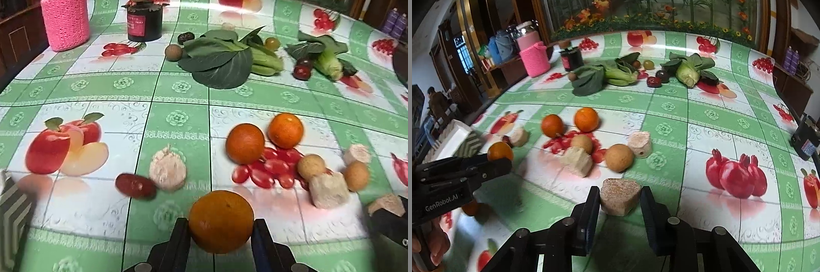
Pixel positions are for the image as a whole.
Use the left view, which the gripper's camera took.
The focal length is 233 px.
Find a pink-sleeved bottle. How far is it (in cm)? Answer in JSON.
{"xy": [64, 7], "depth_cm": 22.3}
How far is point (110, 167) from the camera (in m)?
0.169
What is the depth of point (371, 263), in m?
0.149
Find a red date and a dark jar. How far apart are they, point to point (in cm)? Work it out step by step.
Red date: at (135, 185), depth ≈ 14.6 cm
Dark jar: at (144, 19), depth ≈ 27.8 cm
Offset across the image ≈ 24.0 cm
Depth offset = 27.8 − 14.6 = 13.2 cm
Straight-line distance = √(offset across the image² + depth offset²) = √(24.0² + 13.2²) = 27.4 cm
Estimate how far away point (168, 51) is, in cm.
26.4
